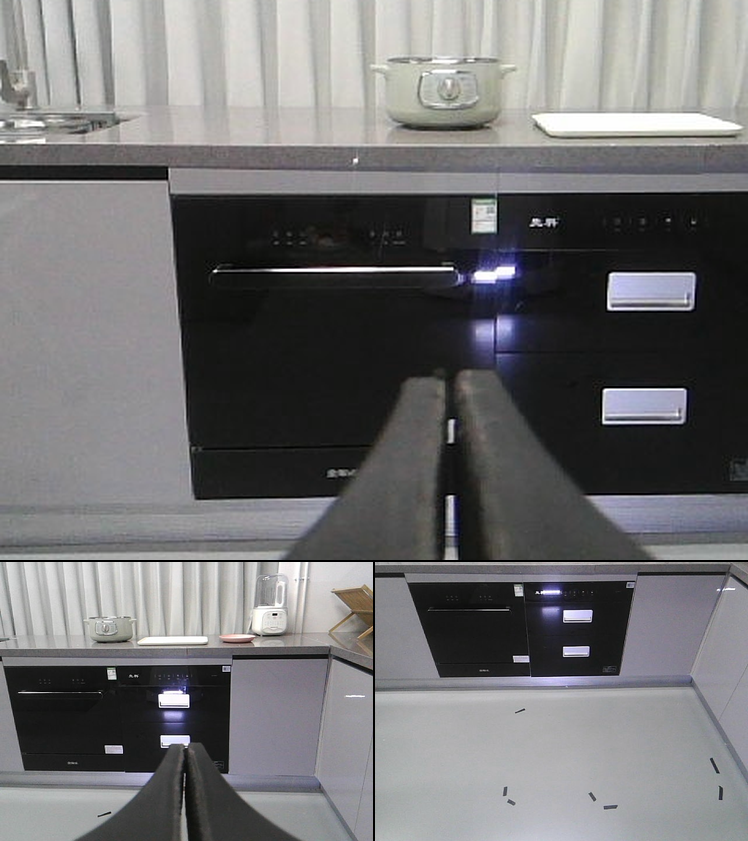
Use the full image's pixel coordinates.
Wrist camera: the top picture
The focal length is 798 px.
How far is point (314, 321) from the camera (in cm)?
148.4
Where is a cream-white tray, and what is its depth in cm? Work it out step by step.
Location: (635, 127)
Edges: (535, 125), (740, 125)
Size in pixels = 740 - 535 = 205 px
Physical size ~ 39.0 cm
Distance from the camera = focal length * physical size / size in pixels = 798 * 39.0 / 205 = 151.8 cm
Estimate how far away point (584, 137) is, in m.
1.492
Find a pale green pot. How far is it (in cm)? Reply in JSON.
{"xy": [443, 91], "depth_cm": 153.7}
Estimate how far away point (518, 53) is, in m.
1.998
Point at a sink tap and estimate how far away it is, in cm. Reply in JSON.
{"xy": [15, 84], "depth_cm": 178.6}
